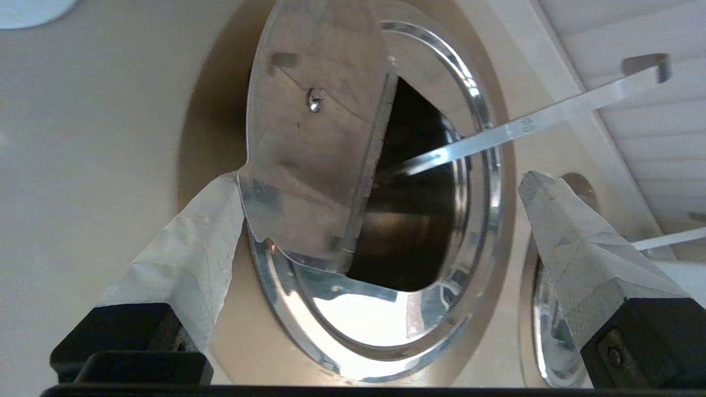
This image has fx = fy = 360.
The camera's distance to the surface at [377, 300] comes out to 229 millimeters.
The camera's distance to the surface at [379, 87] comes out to 211 millimeters.
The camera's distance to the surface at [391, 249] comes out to 242 millimeters.
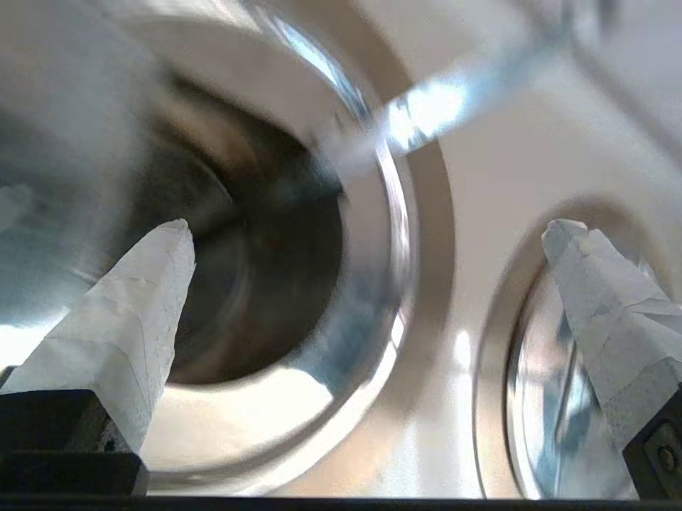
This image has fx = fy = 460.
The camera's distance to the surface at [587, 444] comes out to 388 millimeters.
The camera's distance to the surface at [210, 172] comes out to 224 millimeters.
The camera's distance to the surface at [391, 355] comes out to 274 millimeters.
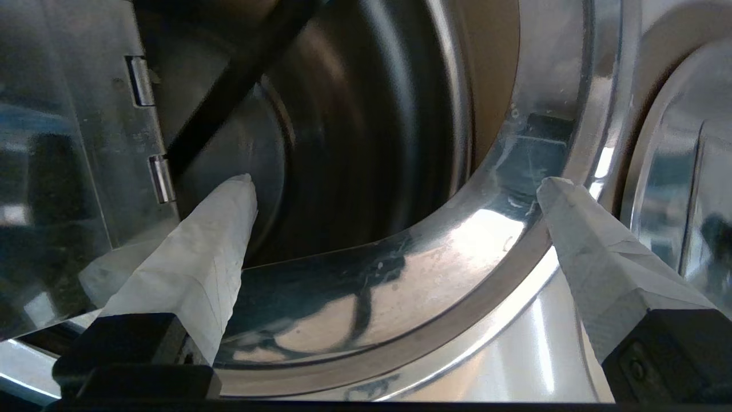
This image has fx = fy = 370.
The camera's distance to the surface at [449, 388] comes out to 156 millimeters.
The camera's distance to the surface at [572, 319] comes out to 192 millimeters.
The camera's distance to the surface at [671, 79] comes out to 210 millimeters.
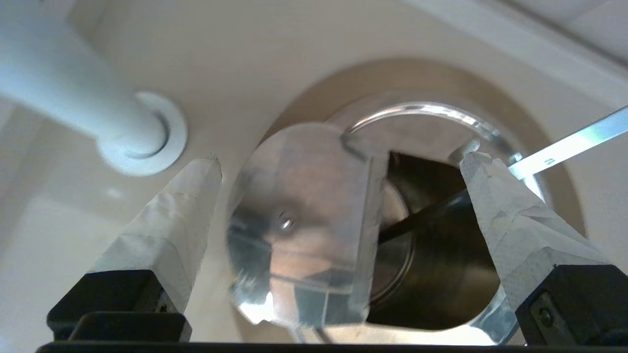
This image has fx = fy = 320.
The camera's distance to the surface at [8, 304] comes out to 198 millimeters.
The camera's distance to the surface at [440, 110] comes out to 257 millimeters.
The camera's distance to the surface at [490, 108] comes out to 269 millimeters.
